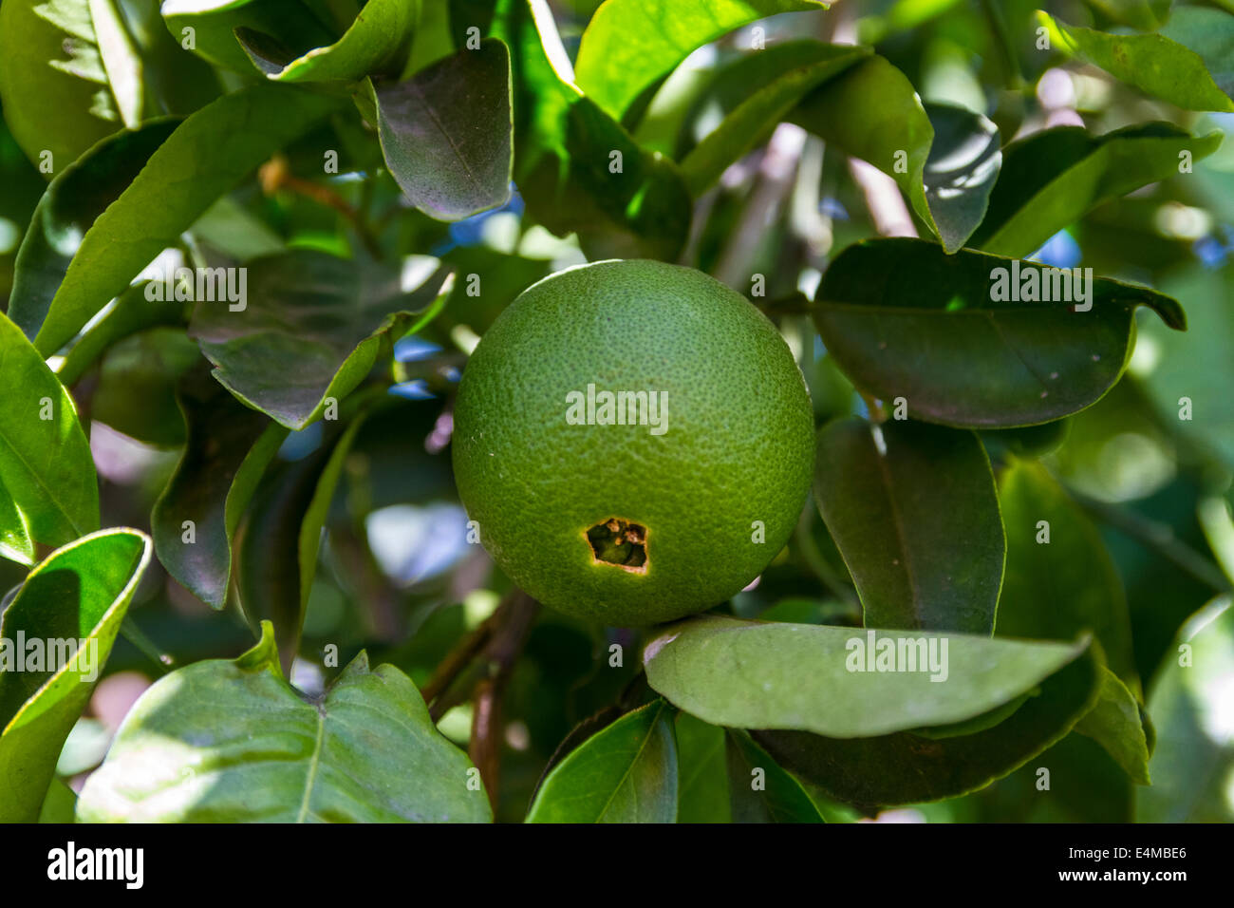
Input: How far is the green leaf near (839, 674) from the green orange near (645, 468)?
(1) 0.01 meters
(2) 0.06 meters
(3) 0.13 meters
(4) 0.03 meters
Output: (2) 0.06 meters
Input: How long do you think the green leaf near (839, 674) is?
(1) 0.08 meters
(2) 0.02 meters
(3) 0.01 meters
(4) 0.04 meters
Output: (1) 0.08 meters
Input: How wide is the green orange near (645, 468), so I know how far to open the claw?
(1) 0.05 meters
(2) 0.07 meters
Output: (2) 0.07 meters
